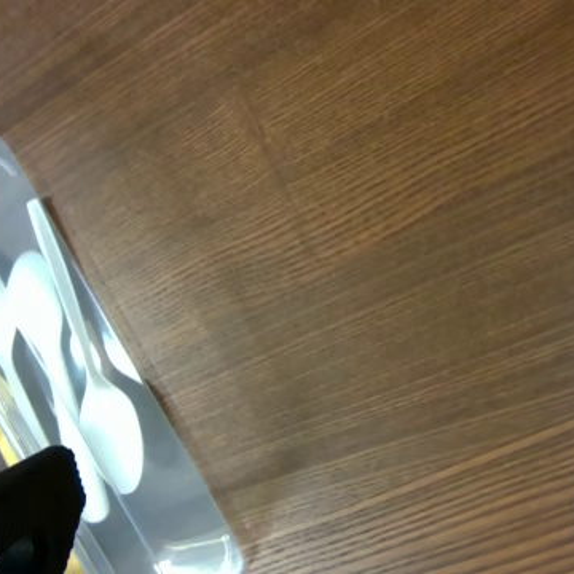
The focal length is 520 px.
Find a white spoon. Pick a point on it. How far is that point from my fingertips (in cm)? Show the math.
Where the fingertips would meet: at (329, 475), depth ~ 9.5 cm
White spoon: at (35, 308), depth ~ 29.1 cm
Ahead = object depth - fingertip depth = 29.1 - 9.5 = 19.6 cm
Right of the fingertips ~ -16.6 cm
Down from the fingertips ~ -2.2 cm
Total distance = sqrt(ahead**2 + right**2 + down**2) = sqrt(19.6**2 + (-16.6)**2 + (-2.2)**2) = 25.8 cm
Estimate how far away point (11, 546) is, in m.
0.076
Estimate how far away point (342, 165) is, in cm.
25.2
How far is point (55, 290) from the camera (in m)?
0.289
